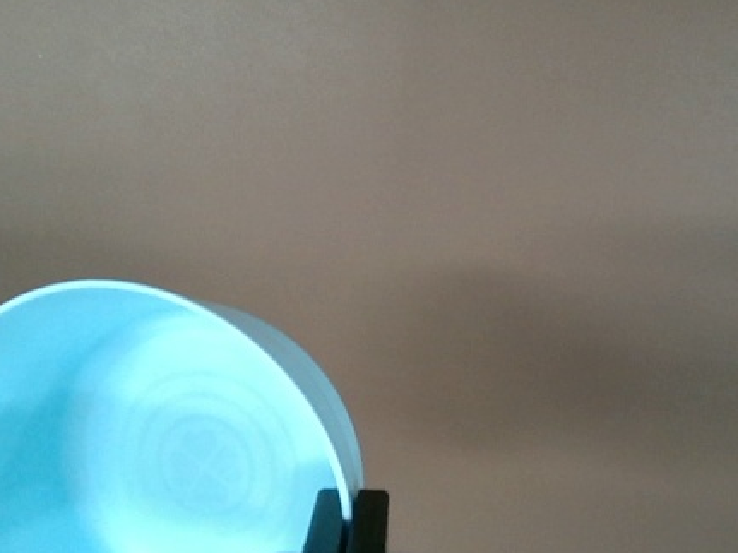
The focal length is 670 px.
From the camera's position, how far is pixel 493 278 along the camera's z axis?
17.17 inches

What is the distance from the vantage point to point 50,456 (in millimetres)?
195

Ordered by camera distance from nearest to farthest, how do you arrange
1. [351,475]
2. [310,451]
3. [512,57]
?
1. [351,475]
2. [310,451]
3. [512,57]

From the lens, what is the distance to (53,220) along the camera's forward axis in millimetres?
472

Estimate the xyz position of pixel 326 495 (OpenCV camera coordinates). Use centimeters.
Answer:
(-1.0, 5.1, 15.2)

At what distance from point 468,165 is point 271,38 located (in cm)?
14.8

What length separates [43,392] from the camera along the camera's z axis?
0.188 metres

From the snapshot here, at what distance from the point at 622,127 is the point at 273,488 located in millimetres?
321

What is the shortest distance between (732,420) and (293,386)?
396mm

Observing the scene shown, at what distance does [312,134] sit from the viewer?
0.433 metres

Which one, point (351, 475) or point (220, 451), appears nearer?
point (351, 475)

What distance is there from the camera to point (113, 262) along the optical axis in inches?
18.60

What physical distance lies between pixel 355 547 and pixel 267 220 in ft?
1.112

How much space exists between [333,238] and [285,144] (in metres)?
0.069

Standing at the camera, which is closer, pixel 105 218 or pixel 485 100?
pixel 485 100

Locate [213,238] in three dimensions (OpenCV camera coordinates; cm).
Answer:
(-10.6, -2.5, 45.8)

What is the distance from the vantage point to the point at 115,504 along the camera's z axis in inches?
7.88

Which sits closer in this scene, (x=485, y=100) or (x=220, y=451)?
(x=220, y=451)

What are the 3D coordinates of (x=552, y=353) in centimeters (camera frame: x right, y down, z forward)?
(12.4, 5.2, 44.2)

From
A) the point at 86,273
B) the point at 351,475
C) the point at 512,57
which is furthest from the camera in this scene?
the point at 86,273

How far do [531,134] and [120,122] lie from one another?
27.0 centimetres

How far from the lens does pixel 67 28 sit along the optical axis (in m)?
0.441

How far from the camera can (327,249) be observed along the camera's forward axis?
44.8 centimetres
